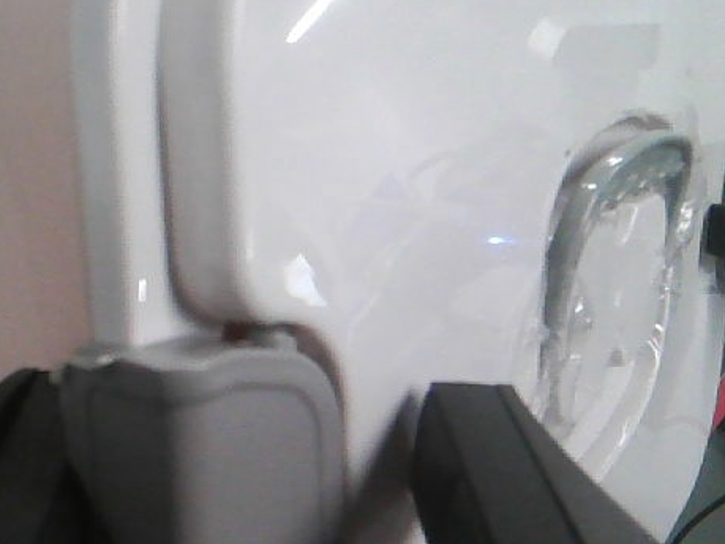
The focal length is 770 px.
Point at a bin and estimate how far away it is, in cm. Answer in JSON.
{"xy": [398, 155], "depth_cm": 11.0}
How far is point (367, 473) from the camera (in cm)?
11.0
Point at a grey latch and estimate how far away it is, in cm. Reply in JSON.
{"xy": [201, 503], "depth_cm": 8.3}
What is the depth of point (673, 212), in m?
0.205
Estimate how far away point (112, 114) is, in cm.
8.3
